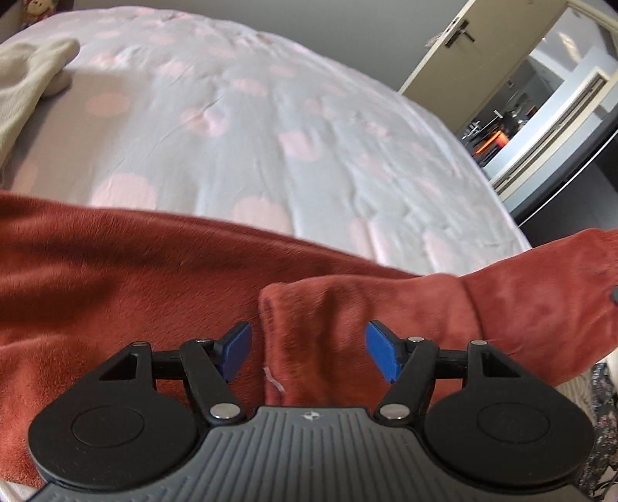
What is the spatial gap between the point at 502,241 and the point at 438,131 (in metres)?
0.53

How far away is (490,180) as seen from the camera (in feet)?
9.01

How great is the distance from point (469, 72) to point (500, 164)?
157.3 cm

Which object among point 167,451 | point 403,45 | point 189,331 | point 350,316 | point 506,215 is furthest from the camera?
point 403,45

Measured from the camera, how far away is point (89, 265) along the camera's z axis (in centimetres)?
16.4

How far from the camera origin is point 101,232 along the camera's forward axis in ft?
0.55

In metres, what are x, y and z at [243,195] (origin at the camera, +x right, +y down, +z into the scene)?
(-0.074, -0.063, 0.314)

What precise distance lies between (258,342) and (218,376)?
0.433 ft

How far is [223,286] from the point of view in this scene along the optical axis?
21.7cm

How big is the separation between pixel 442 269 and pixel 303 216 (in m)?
0.24

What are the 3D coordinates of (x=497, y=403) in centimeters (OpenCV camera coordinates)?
(4.7, 3.8, 5.3)

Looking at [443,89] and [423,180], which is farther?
[443,89]

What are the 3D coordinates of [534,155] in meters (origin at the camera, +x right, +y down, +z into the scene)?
(2.355, -1.015, 2.208)

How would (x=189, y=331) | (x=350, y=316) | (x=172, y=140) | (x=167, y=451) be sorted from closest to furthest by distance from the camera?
(x=167, y=451) < (x=189, y=331) < (x=350, y=316) < (x=172, y=140)

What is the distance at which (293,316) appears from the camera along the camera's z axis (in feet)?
0.66

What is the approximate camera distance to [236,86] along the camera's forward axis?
1.494 ft

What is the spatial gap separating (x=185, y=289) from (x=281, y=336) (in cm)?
8.1

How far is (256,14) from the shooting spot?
1201 millimetres

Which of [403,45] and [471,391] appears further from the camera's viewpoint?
[403,45]

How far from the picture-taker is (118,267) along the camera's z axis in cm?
17.9

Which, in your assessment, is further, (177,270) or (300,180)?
(300,180)

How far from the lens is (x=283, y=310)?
0.658 feet

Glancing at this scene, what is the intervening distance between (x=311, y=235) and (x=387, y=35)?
5.798ft
